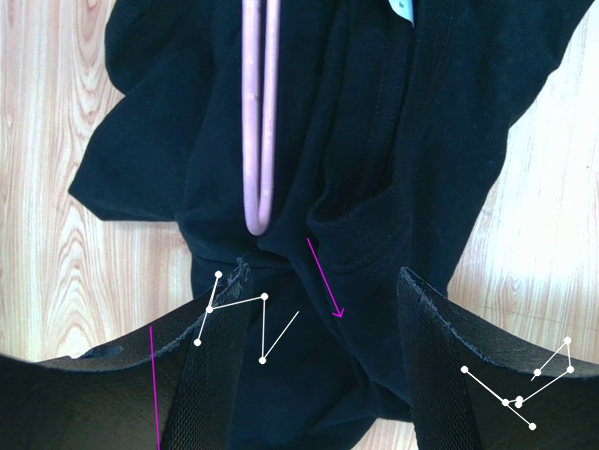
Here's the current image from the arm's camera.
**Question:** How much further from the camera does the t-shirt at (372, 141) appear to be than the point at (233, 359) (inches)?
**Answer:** roughly 1.8 in

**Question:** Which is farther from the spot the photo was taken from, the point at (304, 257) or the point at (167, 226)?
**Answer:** the point at (167, 226)

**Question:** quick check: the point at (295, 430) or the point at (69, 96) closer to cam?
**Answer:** the point at (295, 430)

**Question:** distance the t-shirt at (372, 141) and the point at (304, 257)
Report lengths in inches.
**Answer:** roughly 2.2 in

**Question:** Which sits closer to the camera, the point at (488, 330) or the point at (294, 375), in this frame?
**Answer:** the point at (488, 330)

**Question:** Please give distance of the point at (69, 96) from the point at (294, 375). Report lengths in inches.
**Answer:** roughly 9.8 in

